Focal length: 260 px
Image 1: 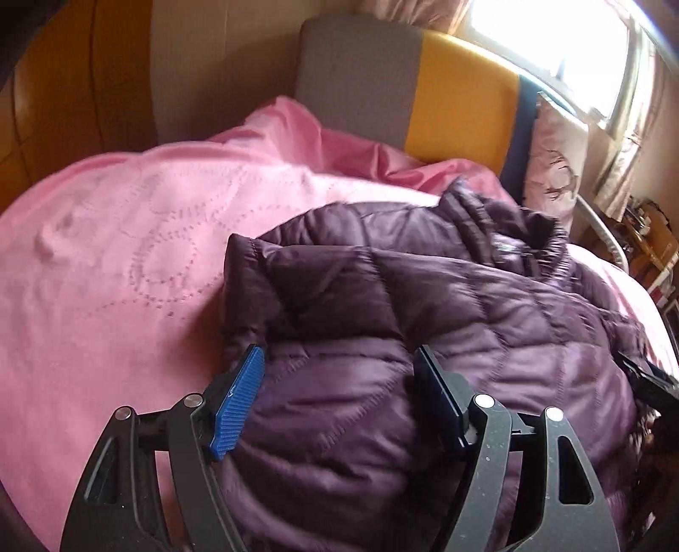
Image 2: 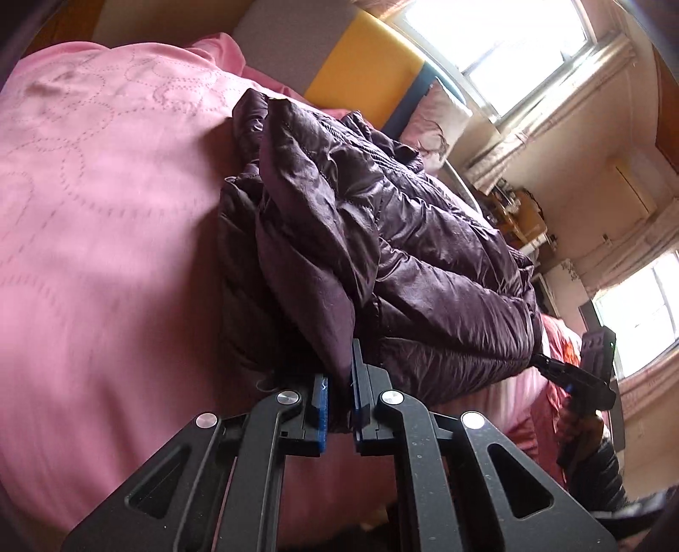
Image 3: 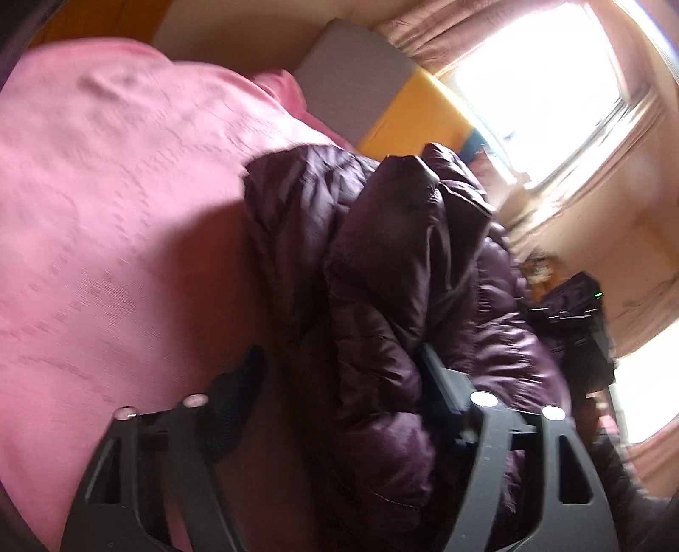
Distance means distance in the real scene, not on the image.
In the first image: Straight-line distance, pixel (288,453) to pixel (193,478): 0.050 metres.
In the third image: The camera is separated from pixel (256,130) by 0.275 metres.
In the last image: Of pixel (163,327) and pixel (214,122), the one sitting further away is pixel (214,122).
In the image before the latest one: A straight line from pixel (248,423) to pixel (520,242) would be 2.513 metres long.
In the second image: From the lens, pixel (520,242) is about 1.926 metres away.
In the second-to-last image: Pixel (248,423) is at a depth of 0.064 metres.
